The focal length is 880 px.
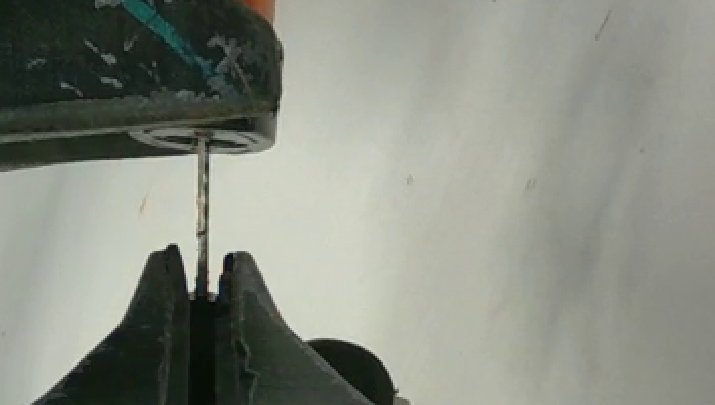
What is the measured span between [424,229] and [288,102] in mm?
90

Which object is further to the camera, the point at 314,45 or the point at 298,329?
the point at 314,45

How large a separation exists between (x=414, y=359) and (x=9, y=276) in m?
0.33

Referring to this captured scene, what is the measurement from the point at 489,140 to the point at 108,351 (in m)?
0.17

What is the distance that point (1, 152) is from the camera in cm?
15.7

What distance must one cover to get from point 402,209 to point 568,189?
5.7 centimetres

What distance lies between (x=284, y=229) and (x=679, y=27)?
0.481 feet

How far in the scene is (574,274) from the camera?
0.732 ft

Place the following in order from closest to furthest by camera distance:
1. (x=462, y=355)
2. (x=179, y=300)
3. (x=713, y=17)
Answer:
(x=179, y=300) < (x=713, y=17) < (x=462, y=355)

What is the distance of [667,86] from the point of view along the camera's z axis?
21.5 centimetres

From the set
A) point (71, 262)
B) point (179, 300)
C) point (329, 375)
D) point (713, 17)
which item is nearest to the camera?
point (329, 375)

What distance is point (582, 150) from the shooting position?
0.23 m

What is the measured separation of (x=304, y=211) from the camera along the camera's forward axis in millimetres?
305

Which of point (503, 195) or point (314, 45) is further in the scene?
point (314, 45)

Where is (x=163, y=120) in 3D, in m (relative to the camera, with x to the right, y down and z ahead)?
(-0.026, -0.011, 0.115)

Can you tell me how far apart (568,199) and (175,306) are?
0.459ft

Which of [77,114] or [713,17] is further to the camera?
[713,17]

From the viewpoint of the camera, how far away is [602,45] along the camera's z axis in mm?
230

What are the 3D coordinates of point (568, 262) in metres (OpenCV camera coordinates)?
(0.050, 0.014, 0.225)

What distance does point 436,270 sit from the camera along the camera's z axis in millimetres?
255

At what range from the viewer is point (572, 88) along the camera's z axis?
0.23 m

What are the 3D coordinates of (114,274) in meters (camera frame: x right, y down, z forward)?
(-0.114, 0.034, 0.401)

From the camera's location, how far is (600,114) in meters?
0.23
